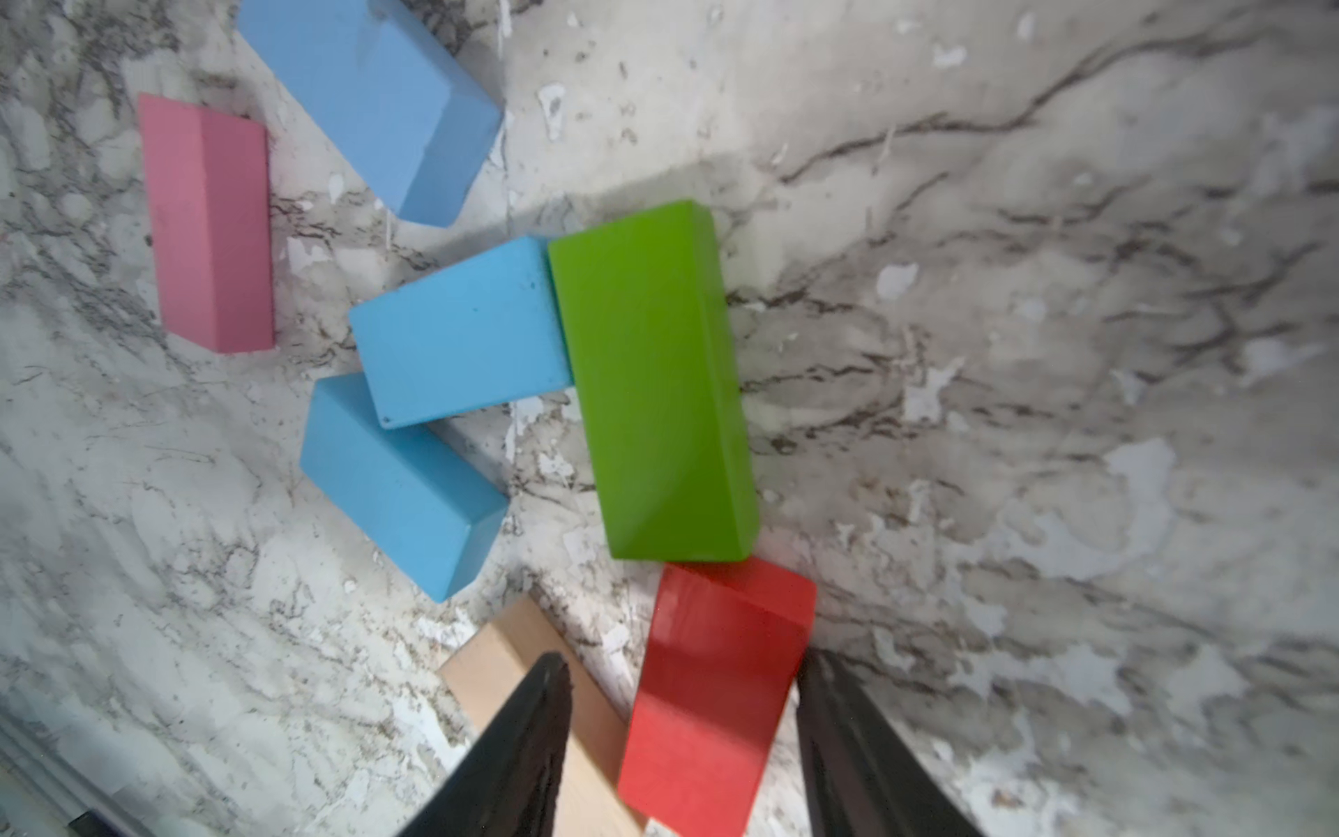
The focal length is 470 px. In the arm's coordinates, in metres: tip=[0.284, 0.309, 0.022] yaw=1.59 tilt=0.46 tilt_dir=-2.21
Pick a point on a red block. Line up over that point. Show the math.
Red block: pixel (732, 623)
Where the gripper would land: (676, 681)
Error right in the picture ≈ 0.011 m
Error up in the picture ≈ 0.015 m
Picture right, in the arm's axes = (cos(yaw), sin(yaw)) = (cos(1.59), sin(1.59)) = (-0.019, 1.000)
Picture up, in the arm's axes = (-sin(yaw), cos(yaw)) = (-1.000, -0.019)
Move = error right × picture right + error up × picture up = 0.011 × (-0.019, 1.000) + 0.015 × (-1.000, -0.019) = (-0.015, 0.011) m
Target = tip + move = (0.284, 0.309) + (-0.015, 0.011) = (0.269, 0.320) m
Length of the move = √((-0.015)² + 0.011²) = 0.019 m
Lined up before moving (within 0.02 m)? 0.019 < 0.02, so yes
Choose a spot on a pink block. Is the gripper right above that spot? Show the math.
Pink block: pixel (206, 178)
Where the gripper would land: (676, 681)
Error right in the picture ≈ -0.131 m
Error up in the picture ≈ 0.101 m
Picture right, in the arm's axes = (cos(yaw), sin(yaw)) = (cos(1.59), sin(1.59)) = (-0.019, 1.000)
Picture up, in the arm's axes = (-sin(yaw), cos(yaw)) = (-1.000, -0.019)
Move = error right × picture right + error up × picture up = -0.131 × (-0.019, 1.000) + 0.101 × (-1.000, -0.019) = (-0.099, -0.133) m
Target = tip + move = (0.284, 0.309) + (-0.099, -0.133) = (0.185, 0.176) m
Length of the move = √((-0.099)² + (-0.133)²) = 0.166 m
Lined up (within 0.02 m)? 0.166 ≥ 0.02, so no
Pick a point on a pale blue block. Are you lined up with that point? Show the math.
Pale blue block: pixel (462, 344)
Where the gripper would land: (676, 681)
Error right in the picture ≈ -0.050 m
Error up in the picture ≈ 0.062 m
Picture right, in the arm's axes = (cos(yaw), sin(yaw)) = (cos(1.59), sin(1.59)) = (-0.019, 1.000)
Picture up, in the arm's axes = (-sin(yaw), cos(yaw)) = (-1.000, -0.019)
Move = error right × picture right + error up × picture up = -0.050 × (-0.019, 1.000) + 0.062 × (-1.000, -0.019) = (-0.061, -0.051) m
Target = tip + move = (0.284, 0.309) + (-0.061, -0.051) = (0.223, 0.258) m
Length of the move = √((-0.061)² + (-0.051)²) = 0.080 m
Lined up (within 0.02 m)? 0.080 ≥ 0.02, so no
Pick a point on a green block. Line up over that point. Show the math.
Green block: pixel (639, 286)
Where the gripper would land: (676, 681)
Error right in the picture ≈ -0.007 m
Error up in the picture ≈ 0.072 m
Picture right, in the arm's axes = (cos(yaw), sin(yaw)) = (cos(1.59), sin(1.59)) = (-0.019, 1.000)
Picture up, in the arm's axes = (-sin(yaw), cos(yaw)) = (-1.000, -0.019)
Move = error right × picture right + error up × picture up = -0.007 × (-0.019, 1.000) + 0.072 × (-1.000, -0.019) = (-0.072, -0.008) m
Target = tip + move = (0.284, 0.309) + (-0.072, -0.008) = (0.212, 0.301) m
Length of the move = √((-0.072)² + (-0.008)²) = 0.072 m
Lined up before moving (within 0.02 m)? 0.072 ≥ 0.02, so no
